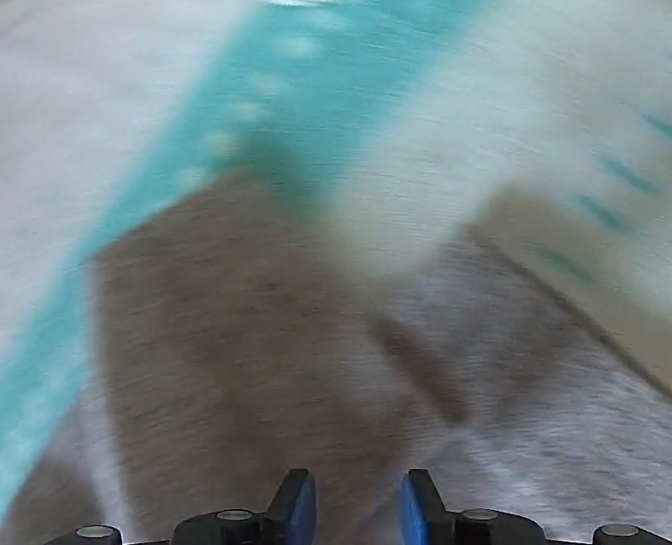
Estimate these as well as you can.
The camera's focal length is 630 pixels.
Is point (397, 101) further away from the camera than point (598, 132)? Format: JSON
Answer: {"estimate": true}
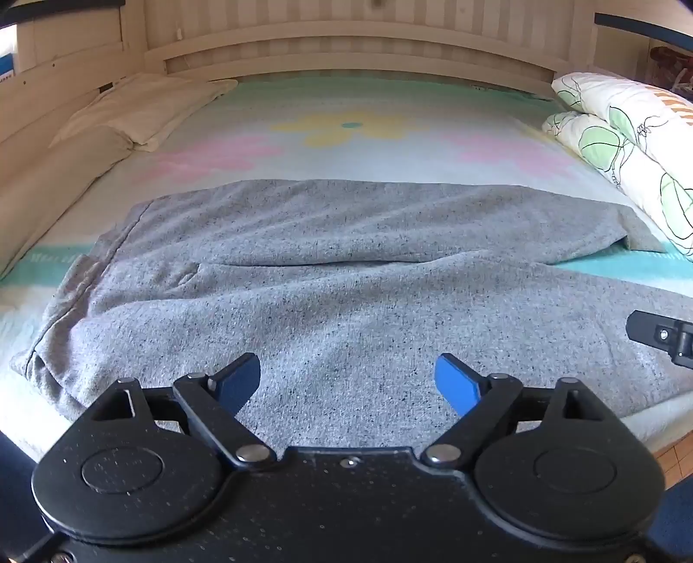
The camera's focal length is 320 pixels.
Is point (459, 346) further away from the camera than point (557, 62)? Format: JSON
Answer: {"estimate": false}
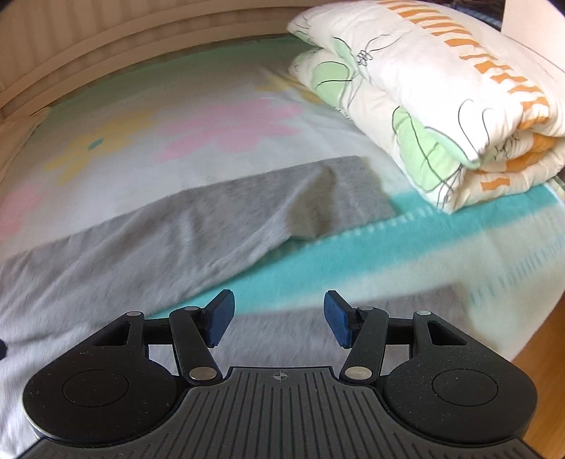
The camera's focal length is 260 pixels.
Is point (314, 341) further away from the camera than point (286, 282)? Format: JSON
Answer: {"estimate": false}
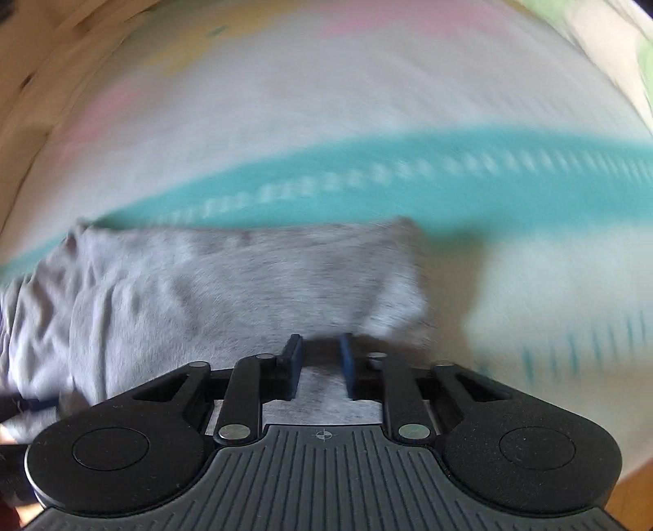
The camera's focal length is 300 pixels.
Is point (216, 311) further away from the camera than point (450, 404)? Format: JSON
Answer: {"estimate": true}
